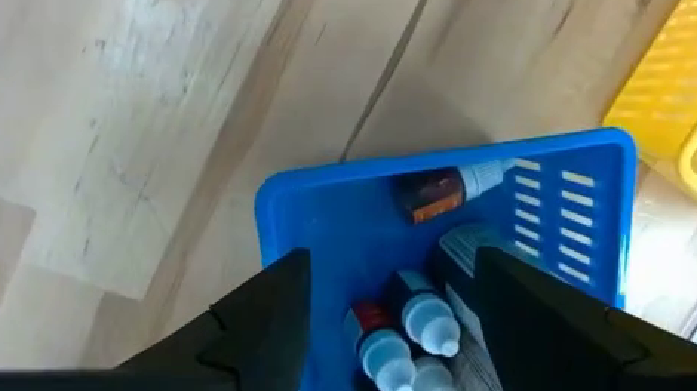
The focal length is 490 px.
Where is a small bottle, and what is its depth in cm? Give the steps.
Position in the image: (381, 348)
Edges: (361, 362), (403, 340)
Size in pixels = sqrt((403 - 361)^2 + (362 - 340)^2) = 47 px
Physical size: about 1.7 cm
Depth = focal length * physical size / size in pixels = 490 * 1.7 / 47 = 17.7 cm
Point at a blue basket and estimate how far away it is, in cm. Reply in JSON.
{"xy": [559, 203], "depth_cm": 17.3}
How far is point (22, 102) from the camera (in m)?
0.154
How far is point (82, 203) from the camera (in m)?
0.166
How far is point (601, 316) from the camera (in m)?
0.073
